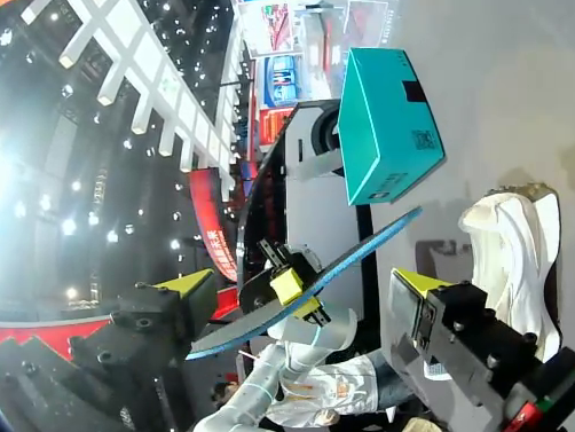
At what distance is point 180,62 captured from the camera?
6079 mm

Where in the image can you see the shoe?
(516, 256)

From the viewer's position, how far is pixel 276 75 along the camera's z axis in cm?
682.9

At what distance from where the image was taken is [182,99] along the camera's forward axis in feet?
20.531

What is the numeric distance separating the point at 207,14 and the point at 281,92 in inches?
182.90

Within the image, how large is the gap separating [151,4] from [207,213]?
6783 mm

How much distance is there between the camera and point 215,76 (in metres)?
7.044

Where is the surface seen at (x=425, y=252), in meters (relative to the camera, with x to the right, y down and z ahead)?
(0.325, 0.096, 0.509)

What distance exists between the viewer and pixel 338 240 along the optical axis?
270.4 centimetres

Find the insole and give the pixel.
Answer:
(351,260)

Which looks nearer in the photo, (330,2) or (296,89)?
(330,2)

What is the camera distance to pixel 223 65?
707.2 cm

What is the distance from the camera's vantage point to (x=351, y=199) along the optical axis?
0.746 m

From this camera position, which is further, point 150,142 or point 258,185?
point 150,142

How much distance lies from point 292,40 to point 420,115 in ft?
24.802

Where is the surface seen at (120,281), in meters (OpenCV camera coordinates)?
(-3.987, 1.682, 4.695)

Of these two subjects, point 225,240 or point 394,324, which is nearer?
point 394,324

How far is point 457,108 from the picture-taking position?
30.7cm

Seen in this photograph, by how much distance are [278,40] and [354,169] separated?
7.462 meters
